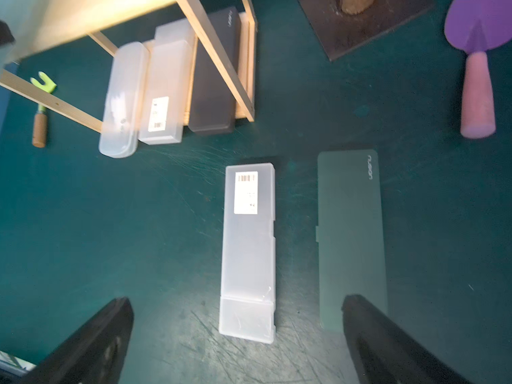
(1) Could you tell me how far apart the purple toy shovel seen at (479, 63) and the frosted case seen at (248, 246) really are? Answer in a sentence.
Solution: From the purple toy shovel to the frosted case seen at (248, 246) it is 34.0 cm.
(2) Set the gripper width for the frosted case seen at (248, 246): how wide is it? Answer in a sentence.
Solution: The span of the frosted case seen at (248, 246) from edge to edge is 7.4 cm.
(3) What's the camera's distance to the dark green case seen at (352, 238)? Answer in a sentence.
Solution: The dark green case seen at (352, 238) lies at roughly 27.0 cm from the camera.
